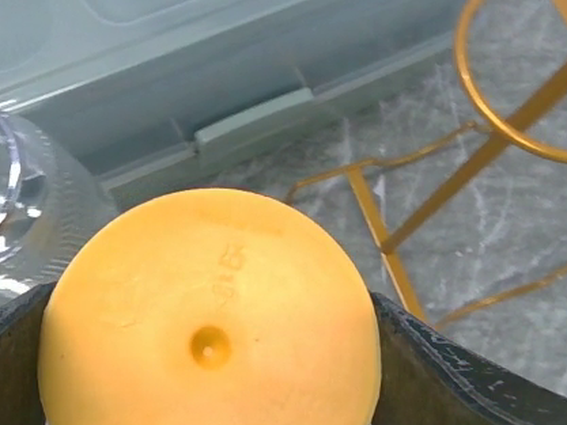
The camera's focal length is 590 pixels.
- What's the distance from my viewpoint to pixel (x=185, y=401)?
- 11.7cm from the camera.
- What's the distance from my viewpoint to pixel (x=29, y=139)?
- 19.3cm from the camera.
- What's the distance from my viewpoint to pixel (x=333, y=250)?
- 12.8cm from the camera.
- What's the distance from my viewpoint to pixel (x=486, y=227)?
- 55.2cm from the camera.
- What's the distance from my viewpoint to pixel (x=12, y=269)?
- 20.6cm from the camera.
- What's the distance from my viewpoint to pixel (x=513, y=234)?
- 55.3cm from the camera.
